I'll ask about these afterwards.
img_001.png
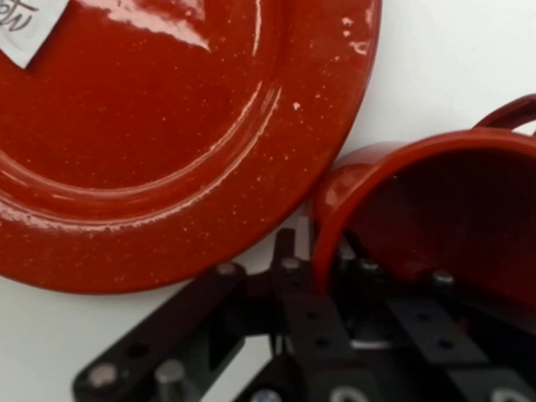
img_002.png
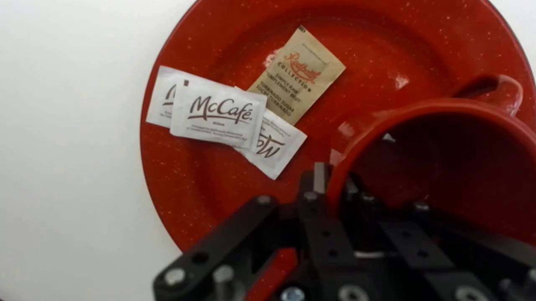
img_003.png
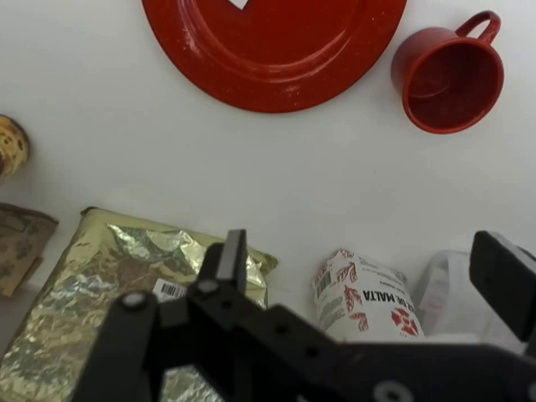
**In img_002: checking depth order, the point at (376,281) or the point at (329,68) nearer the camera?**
the point at (376,281)

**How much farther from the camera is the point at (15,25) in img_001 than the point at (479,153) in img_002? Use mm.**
30mm

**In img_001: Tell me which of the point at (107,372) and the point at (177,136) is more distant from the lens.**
the point at (177,136)

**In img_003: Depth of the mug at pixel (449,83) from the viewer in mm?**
about 457mm

